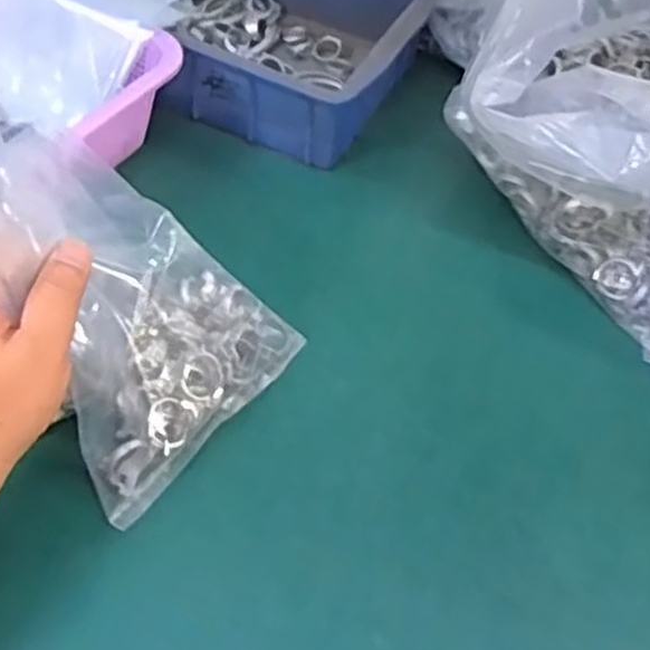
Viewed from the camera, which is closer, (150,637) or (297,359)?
(150,637)

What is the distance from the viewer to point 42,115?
0.540m

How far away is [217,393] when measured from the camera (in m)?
0.430

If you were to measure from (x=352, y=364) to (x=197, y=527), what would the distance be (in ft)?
0.423

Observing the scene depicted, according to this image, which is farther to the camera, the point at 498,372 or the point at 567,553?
the point at 498,372

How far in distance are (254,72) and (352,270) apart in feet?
0.507

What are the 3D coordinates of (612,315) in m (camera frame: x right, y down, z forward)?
(0.172, -0.008, 0.506)

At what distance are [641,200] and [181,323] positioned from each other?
0.887 feet

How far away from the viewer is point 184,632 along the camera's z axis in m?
0.386

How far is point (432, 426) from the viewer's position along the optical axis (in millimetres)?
461

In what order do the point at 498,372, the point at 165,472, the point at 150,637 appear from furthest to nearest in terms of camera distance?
the point at 498,372, the point at 165,472, the point at 150,637

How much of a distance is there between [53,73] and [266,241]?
193 millimetres

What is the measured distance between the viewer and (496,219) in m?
0.550

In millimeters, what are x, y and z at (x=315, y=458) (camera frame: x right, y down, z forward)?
(-6, 68, 444)

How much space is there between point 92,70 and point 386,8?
232mm

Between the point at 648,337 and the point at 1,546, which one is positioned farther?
the point at 648,337

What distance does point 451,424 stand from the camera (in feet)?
1.513

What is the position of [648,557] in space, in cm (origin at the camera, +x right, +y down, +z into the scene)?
(15.5, 11.0, 42.2)

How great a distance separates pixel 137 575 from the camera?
0.398m

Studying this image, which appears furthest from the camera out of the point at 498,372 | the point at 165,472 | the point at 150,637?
the point at 498,372

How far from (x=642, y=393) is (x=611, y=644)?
0.139 meters

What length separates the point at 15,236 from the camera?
346 mm

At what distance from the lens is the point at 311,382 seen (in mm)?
472
